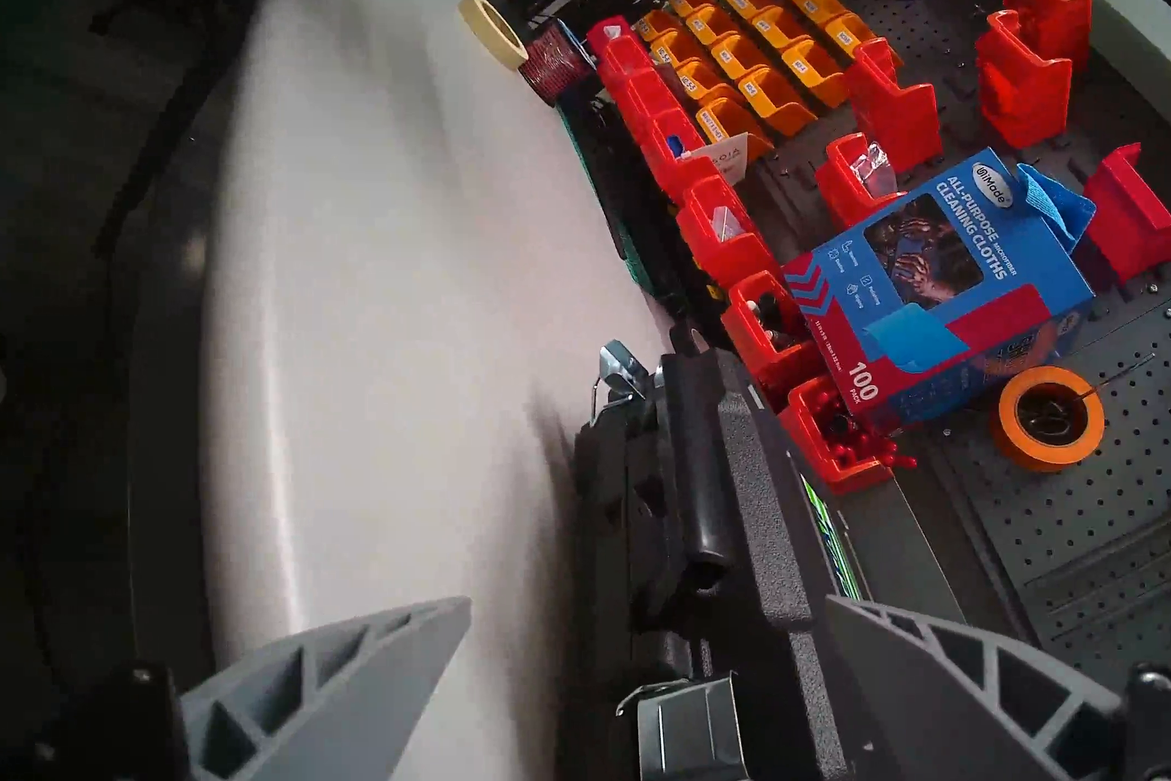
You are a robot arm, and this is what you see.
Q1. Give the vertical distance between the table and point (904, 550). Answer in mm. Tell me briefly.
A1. It's 126 mm up.

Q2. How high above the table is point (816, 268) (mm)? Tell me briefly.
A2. Its height is 187 mm.

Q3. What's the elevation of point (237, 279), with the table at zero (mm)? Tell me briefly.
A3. It's 0 mm up.

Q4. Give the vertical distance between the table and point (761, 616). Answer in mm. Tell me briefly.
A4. It's 101 mm up.

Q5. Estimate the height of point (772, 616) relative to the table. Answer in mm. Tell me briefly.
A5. Its height is 104 mm.

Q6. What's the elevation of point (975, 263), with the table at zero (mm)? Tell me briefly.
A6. Its height is 312 mm.

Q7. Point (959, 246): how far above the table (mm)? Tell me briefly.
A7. Its height is 309 mm.

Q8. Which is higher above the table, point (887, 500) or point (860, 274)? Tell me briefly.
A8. Point (860, 274) is higher.

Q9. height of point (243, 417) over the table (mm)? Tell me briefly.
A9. Its height is 0 mm.

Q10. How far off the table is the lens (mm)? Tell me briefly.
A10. The camera is at 160 mm.

